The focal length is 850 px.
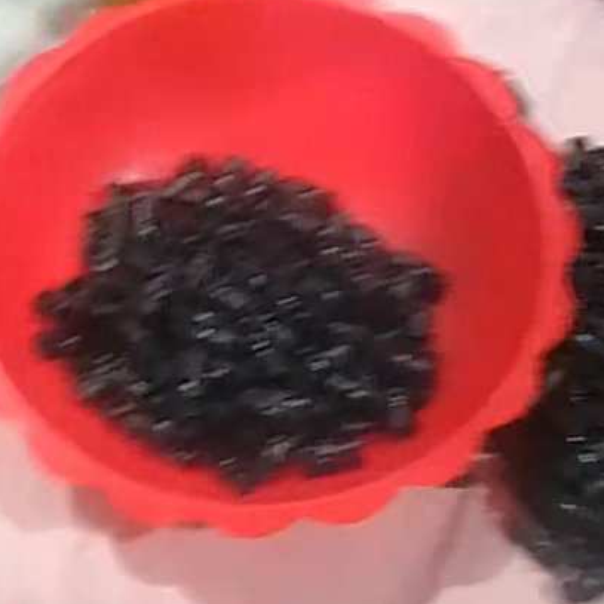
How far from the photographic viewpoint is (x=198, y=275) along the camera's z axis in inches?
15.41

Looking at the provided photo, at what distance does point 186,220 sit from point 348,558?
0.580 ft

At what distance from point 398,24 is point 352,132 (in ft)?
0.172

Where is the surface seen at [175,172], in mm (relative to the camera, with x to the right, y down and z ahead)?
(-61, -61, 430)

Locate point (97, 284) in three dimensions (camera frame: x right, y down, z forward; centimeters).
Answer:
(-9.0, -0.6, 38.0)

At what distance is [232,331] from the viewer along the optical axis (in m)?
0.367

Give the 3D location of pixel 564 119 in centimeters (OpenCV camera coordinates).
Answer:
(14.1, -9.5, 47.1)

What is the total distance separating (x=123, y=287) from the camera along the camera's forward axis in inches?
14.98

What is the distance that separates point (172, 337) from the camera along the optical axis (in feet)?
1.197

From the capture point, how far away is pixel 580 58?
0.488 metres

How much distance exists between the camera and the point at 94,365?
1.208 ft

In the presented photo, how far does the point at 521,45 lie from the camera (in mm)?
494

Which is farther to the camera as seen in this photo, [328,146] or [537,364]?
[328,146]

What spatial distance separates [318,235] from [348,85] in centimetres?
6.9

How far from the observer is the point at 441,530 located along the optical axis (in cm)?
37.0

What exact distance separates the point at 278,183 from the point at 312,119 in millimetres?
34

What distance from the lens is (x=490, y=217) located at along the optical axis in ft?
1.256

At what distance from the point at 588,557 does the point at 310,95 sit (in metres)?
0.248

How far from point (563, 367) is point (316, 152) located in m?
0.158
